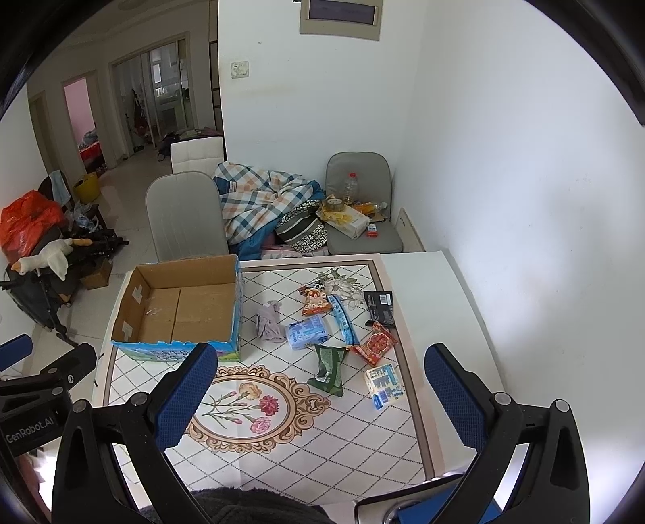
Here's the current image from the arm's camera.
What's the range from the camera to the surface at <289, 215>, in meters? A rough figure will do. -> 1.23 meters
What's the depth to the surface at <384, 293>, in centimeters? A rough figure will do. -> 71 centimeters
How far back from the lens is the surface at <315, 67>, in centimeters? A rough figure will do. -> 90 centimeters
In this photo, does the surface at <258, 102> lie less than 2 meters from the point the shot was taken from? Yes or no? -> yes
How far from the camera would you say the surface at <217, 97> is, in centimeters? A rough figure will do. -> 291 centimeters
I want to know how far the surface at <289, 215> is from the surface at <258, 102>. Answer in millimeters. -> 634 millimeters
